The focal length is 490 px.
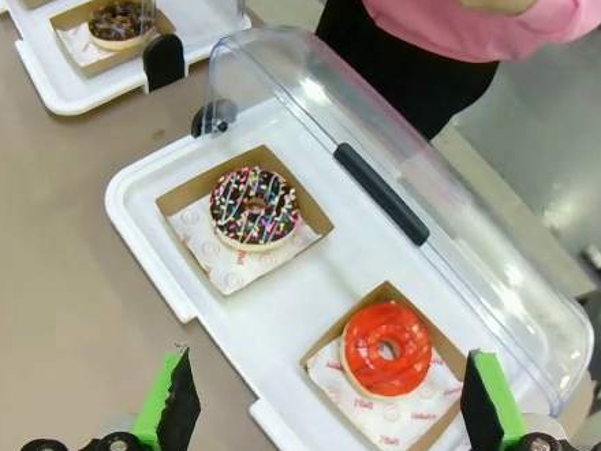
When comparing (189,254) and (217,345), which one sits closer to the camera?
(217,345)

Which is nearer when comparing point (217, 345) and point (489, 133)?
point (217, 345)

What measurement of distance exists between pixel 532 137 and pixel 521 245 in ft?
6.615

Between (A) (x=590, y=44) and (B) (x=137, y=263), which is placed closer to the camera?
(B) (x=137, y=263)

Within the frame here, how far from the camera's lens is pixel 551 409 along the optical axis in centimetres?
31.4

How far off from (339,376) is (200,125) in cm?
30.2

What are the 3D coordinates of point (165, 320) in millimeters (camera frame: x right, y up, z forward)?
(-133, -93, 470)

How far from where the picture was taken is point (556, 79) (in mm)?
2390

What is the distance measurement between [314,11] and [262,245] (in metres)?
1.920

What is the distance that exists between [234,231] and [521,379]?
1.144 feet

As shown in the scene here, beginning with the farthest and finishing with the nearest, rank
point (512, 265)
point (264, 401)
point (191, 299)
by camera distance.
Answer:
1. point (191, 299)
2. point (264, 401)
3. point (512, 265)

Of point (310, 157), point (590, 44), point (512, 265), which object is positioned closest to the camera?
point (512, 265)

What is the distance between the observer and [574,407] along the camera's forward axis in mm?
500

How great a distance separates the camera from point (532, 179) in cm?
199.3

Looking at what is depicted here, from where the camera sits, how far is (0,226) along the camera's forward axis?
48.0cm

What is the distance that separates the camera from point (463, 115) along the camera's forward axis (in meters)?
2.079

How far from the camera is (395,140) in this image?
37.9cm

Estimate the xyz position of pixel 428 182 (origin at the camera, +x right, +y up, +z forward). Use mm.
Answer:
(95, 32, 357)

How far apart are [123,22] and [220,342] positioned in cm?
45.7

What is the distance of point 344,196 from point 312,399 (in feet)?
0.776

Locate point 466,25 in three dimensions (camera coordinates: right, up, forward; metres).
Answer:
(0.236, 0.288, 0.642)

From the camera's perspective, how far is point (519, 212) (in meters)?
1.881

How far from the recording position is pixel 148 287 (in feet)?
1.584
